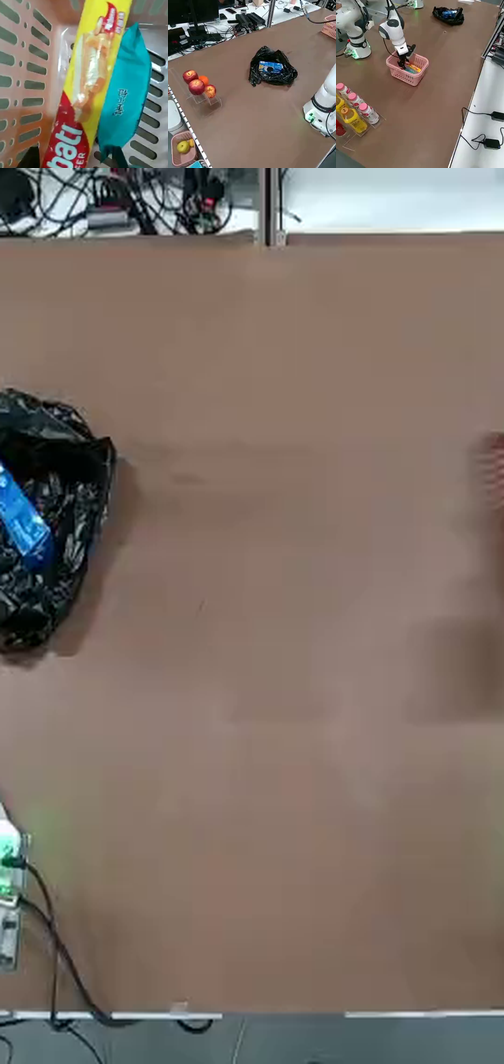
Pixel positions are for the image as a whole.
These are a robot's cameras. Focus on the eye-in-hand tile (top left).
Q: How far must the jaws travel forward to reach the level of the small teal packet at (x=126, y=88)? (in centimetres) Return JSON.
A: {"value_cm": 1.7}
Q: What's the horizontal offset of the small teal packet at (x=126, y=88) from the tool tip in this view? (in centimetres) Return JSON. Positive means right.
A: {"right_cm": 4.4}
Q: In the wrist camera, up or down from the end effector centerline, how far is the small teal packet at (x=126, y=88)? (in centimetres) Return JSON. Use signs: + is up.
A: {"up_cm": 5.3}
